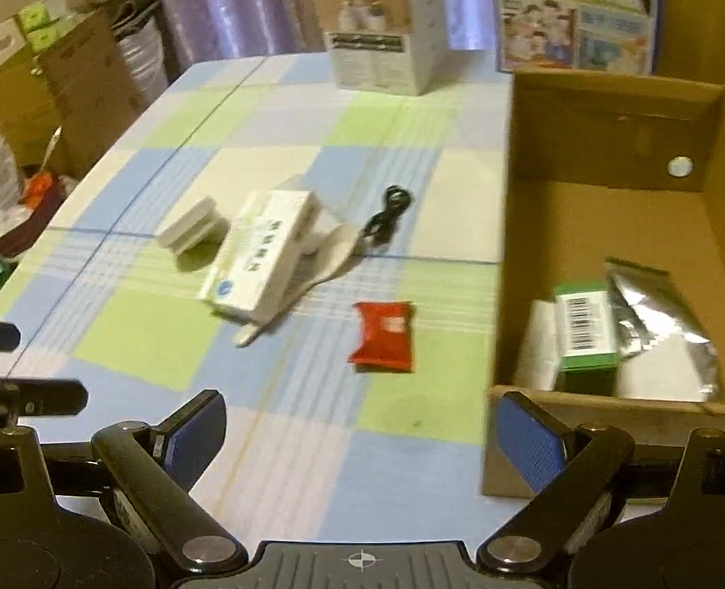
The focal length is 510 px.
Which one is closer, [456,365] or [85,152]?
[456,365]

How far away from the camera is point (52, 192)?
3.627ft

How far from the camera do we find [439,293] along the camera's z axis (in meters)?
0.438

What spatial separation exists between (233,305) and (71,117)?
1.112 metres

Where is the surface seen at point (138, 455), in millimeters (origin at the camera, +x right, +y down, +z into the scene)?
(-37, 27, 79)

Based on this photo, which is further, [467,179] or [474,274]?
[467,179]

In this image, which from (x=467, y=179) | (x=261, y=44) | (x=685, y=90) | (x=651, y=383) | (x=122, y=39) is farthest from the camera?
(x=261, y=44)

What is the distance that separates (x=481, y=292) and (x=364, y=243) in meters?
0.123

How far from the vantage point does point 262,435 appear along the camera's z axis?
1.224 ft

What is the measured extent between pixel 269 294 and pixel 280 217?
0.071 metres

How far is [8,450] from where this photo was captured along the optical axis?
7.1 centimetres

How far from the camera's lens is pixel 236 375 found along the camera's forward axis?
0.413 m

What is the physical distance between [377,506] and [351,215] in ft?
0.961

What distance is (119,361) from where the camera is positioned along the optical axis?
43.9 centimetres

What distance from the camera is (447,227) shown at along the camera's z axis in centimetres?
48.8

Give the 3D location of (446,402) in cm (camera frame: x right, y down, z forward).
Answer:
(6.1, 7.9, 36.9)

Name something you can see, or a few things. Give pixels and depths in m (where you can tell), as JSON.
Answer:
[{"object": "white spoon", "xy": [324, 256], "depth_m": 0.479}, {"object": "silver pouch", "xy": [662, 329], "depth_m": 0.317}, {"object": "open cardboard box", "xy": [606, 224], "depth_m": 0.449}, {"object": "red packet", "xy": [383, 336], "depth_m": 0.396}, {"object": "small white case", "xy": [192, 228], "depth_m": 0.488}, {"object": "black cable", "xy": [387, 214]}]

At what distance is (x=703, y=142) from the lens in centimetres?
41.0
